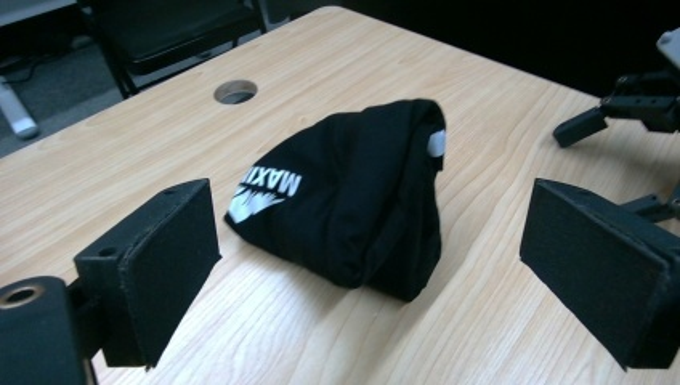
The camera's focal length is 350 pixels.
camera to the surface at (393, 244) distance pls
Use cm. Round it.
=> about 20 centimeters
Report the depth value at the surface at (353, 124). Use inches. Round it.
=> about 10 inches
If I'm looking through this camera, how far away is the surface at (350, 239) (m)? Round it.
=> about 0.18 meters
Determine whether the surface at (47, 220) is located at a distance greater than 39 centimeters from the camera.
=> nope
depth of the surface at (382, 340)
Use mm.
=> about 219 millimeters
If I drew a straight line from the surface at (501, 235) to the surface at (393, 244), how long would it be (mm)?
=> about 117 millimeters
